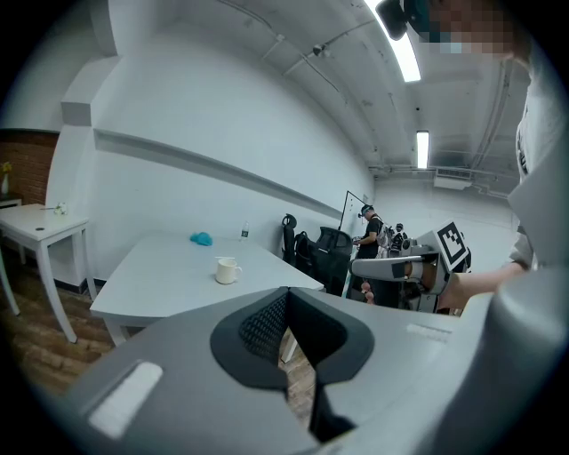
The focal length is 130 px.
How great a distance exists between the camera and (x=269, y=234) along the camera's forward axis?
5.944ft

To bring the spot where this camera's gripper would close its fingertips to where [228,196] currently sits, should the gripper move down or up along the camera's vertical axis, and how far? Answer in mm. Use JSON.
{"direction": "up", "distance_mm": 370}

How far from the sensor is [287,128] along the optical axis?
1516 millimetres

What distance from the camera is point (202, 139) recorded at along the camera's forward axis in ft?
3.21

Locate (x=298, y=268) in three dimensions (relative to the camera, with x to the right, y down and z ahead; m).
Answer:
(0.151, 0.522, 1.574)

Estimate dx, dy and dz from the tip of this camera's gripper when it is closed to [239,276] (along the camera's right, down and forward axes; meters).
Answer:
(-0.240, 0.204, 0.522)

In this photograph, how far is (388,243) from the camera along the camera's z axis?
6.045 feet

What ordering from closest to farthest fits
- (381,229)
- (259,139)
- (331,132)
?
(259,139) < (381,229) < (331,132)

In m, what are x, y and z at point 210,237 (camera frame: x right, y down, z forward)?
(-0.610, 0.097, 1.000)

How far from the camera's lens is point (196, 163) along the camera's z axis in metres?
1.10

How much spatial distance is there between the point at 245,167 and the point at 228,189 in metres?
0.30

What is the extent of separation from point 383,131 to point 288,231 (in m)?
2.87

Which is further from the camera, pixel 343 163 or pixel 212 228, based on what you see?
pixel 343 163

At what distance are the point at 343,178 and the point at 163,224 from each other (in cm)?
291.0

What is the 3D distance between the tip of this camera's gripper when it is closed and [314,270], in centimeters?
122.7

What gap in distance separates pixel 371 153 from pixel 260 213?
2998 mm

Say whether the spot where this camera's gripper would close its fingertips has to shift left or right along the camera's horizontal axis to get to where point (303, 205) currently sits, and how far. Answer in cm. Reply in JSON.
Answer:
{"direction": "right", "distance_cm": 27.6}

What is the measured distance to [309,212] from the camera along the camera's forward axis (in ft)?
7.30

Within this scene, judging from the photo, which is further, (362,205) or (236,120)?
(362,205)

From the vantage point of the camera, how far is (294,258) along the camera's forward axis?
1.56 m

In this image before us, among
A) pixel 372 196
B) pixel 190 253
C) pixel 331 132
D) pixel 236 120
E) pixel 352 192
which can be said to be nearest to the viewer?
pixel 190 253

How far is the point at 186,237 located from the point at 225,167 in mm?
814

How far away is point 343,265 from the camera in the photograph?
930 millimetres

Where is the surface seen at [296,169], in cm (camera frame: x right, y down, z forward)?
(14.4, -75.9, 171.7)

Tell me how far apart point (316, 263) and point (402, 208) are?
12.258 feet

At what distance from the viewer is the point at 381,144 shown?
2.43m

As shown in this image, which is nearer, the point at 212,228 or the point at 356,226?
the point at 212,228
